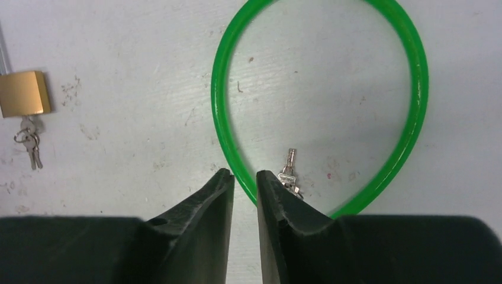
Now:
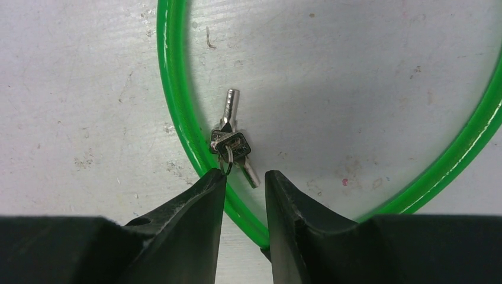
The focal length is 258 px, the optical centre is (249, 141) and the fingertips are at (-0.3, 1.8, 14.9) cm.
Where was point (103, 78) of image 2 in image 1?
[177, 111]
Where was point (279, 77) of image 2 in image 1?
[280, 107]
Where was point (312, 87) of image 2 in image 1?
[300, 112]
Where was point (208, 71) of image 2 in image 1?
[238, 105]
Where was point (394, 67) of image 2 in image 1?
[348, 98]
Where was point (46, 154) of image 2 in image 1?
[137, 160]
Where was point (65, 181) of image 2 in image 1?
[145, 179]
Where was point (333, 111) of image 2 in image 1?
[315, 127]
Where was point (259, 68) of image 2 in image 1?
[268, 102]
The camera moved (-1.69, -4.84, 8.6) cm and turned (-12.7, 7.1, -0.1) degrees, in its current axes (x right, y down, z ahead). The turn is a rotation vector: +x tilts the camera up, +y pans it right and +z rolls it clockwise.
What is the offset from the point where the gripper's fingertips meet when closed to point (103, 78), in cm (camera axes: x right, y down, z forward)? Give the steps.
Match in image 1: (177, 111)
Lens distortion: small, but the point shifts too little to triangulate reliably
Estimated depth ≈ 14.9 cm
Right of the camera = (x - centre x) · depth / focal length = (103 - 249) · 14.9 / 258 = -8.4 cm
Down from the camera = (y - centre y) · depth / focal length = (78 - 141) · 14.9 / 258 = -3.6 cm
From the fingertips = (right, down, depth) - fingertips = (-8.4, -3.6, 14.9) - (-0.3, 1.8, 14.9) = (-8.1, -5.4, 0.0) cm
Between the fingers? no
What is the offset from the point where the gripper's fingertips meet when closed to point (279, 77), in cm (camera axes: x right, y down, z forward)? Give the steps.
Match in image 1: (280, 107)
Lens distortion: small
Corrected for the turn = (280, 107) rotated by (12.7, -7.1, 0.1) degrees = (249, 46)
Shift in y = 46 - 77 = -31 px
Pixels from centre = 46 - 141 = -95 px
Depth = (focal length · move down - pixels from centre · move ahead) / shift = (258 · (-4.84) - (-95) · 8.6) / (-31) = (-1248.72 - (-817)) / (-31) = -431.72 / (-31) = 13.9 cm
Right of the camera = (x - centre x) · depth / focal length = (279 - 249) · 13.9 / 258 = 1.6 cm
Down from the camera = (y - centre y) · depth / focal length = (77 - 141) · 13.9 / 258 = -3.4 cm
From the fingertips = (right, down, depth) - fingertips = (1.6, -3.4, 13.9) - (-0.3, 1.8, 14.9) = (1.9, -5.2, -1.0) cm
Between the fingers? no
